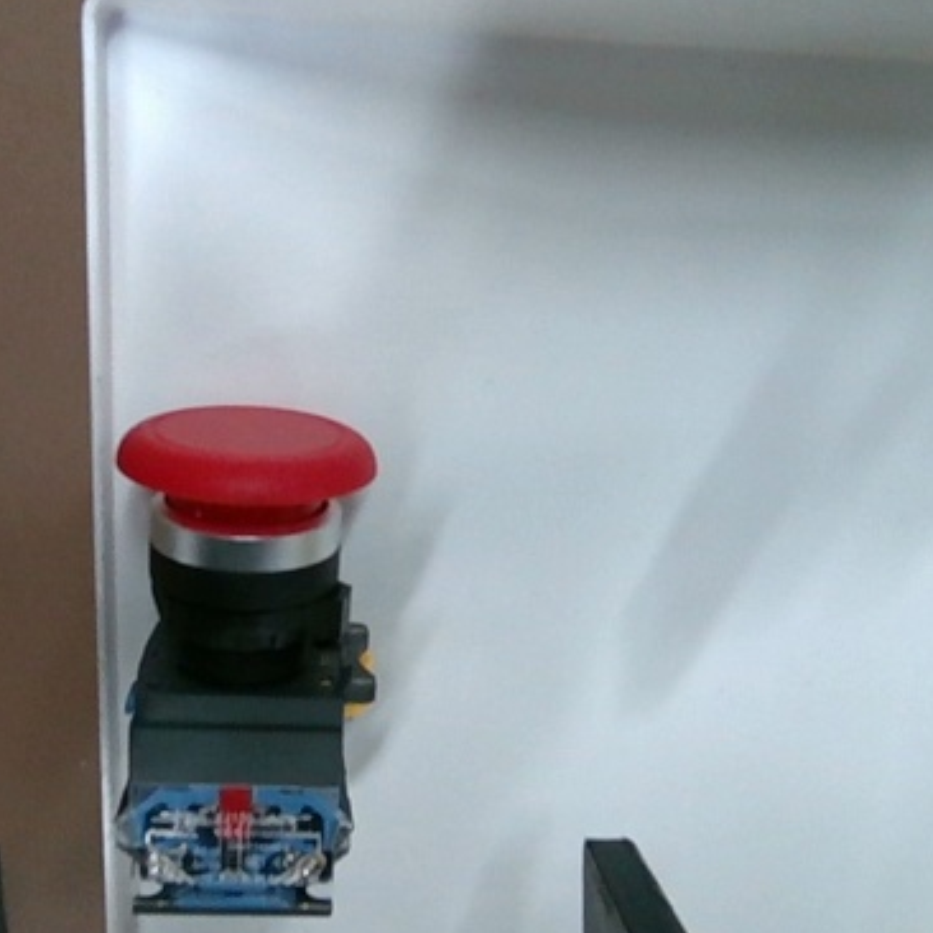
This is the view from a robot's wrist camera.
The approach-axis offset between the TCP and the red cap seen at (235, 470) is 1 centimeter.
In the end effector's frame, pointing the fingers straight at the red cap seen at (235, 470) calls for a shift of 0.010 m to the left and 0.064 m up.
